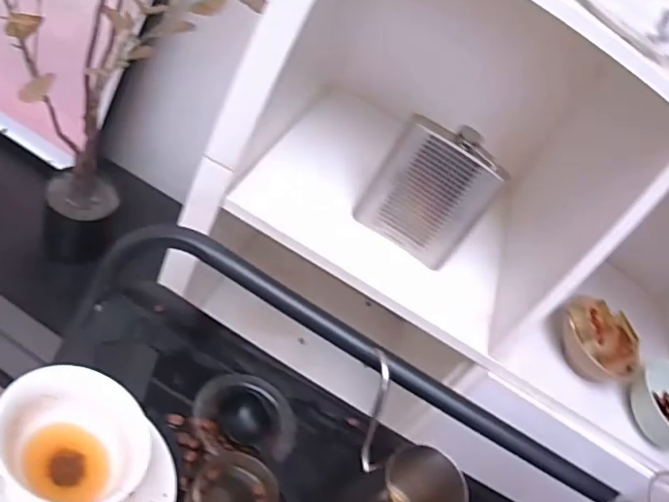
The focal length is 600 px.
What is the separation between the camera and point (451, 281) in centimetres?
74.5

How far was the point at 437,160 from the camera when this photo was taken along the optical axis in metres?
0.63

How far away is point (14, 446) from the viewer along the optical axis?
0.34 m

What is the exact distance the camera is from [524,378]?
67.7cm

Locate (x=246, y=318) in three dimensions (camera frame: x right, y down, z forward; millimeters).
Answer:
(-140, 106, 934)

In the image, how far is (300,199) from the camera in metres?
0.79

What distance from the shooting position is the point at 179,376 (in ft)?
1.63

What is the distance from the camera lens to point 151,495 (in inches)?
15.61

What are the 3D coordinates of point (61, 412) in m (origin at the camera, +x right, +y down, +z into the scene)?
(-0.191, 0.112, 0.376)

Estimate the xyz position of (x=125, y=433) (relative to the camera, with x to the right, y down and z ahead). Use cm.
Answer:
(-14.2, 12.4, 37.5)

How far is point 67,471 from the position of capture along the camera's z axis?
0.36 meters

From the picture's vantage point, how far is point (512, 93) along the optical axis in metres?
1.00
